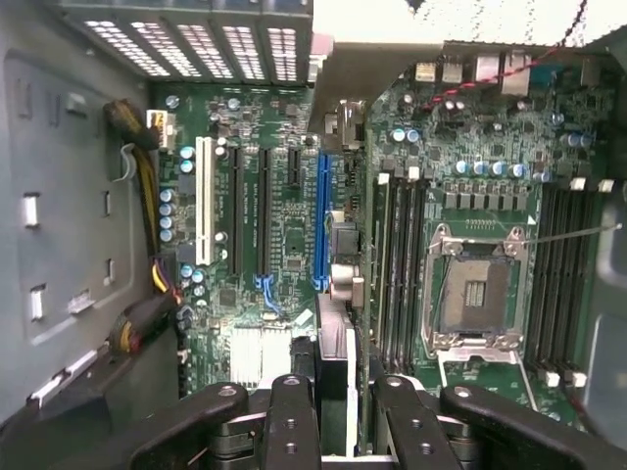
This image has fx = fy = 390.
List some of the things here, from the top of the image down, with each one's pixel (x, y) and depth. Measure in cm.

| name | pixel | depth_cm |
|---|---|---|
| black cable bundle | [124, 117] | 19.7 |
| black RAM slot | [294, 155] | 26.3 |
| black RAM slot | [265, 161] | 26.1 |
| white PCI slot | [205, 165] | 25.6 |
| black RAM slot | [236, 169] | 26.1 |
| black RAM slot | [382, 194] | 25.7 |
| green motherboard | [460, 205] | 27.2 |
| black RAM slot | [406, 212] | 27.3 |
| black RAM slot | [392, 261] | 28.0 |
| black RAM slot | [542, 263] | 28.3 |
| blue PCIe slot | [319, 278] | 27.2 |
| silver CPU socket | [473, 290] | 28.6 |
| black RAM slot | [564, 293] | 28.6 |
| black RAM slot | [411, 313] | 28.5 |
| black cable bundle | [141, 319] | 21.3 |

